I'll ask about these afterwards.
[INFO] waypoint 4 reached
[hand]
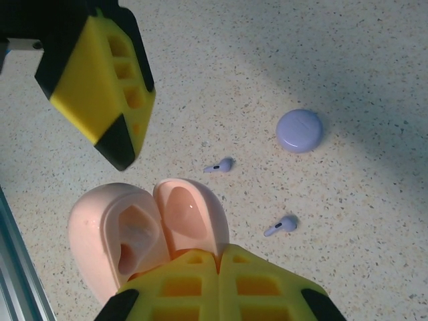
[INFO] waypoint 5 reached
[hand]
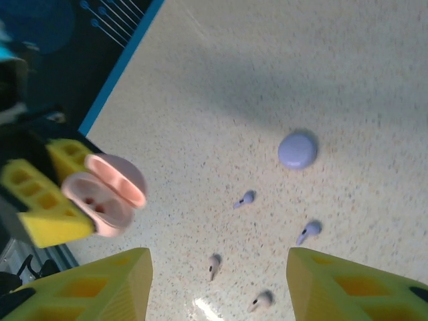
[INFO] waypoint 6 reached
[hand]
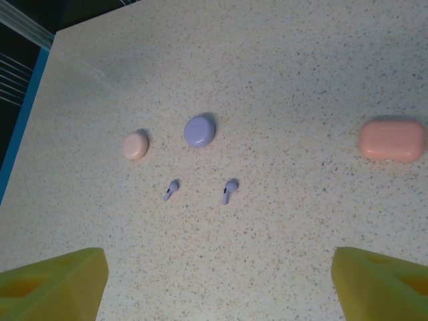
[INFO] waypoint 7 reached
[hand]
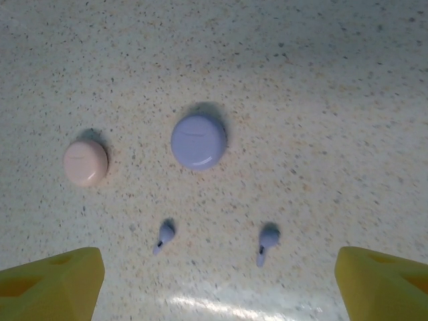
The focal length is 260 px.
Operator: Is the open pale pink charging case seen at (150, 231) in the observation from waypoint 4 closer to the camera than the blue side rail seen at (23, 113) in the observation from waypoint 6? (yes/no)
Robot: Yes
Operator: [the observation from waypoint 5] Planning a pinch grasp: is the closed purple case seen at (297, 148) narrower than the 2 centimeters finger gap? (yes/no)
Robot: No
